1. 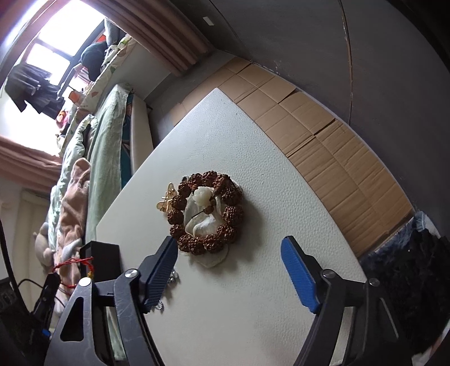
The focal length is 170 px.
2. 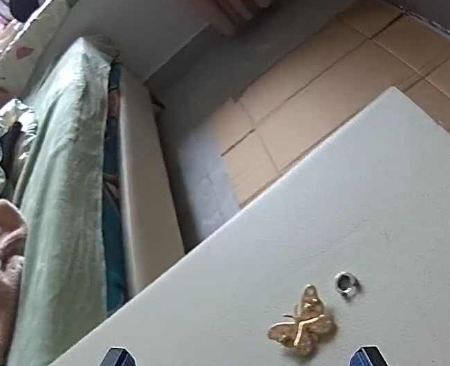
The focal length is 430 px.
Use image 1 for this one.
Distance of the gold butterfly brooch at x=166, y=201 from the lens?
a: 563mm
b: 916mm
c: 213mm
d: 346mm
c
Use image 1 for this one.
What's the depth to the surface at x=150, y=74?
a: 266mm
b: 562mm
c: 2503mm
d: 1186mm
d
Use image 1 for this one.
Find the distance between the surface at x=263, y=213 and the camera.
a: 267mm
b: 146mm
b
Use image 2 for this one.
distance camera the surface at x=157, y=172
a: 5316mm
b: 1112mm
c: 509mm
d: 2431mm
b
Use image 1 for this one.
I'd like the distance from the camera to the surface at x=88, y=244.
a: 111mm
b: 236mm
b
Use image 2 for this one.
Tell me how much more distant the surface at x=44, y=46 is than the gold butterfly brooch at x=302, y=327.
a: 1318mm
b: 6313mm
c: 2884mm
a
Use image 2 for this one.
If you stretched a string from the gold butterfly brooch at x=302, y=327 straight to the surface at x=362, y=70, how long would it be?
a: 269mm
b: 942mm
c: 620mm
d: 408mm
b
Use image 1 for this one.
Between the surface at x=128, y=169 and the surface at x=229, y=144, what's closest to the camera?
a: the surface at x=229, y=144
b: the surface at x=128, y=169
a
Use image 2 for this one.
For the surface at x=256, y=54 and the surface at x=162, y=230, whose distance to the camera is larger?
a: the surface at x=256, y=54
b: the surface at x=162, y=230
a
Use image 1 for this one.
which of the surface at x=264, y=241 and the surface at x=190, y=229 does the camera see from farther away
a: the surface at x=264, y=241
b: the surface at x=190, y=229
b
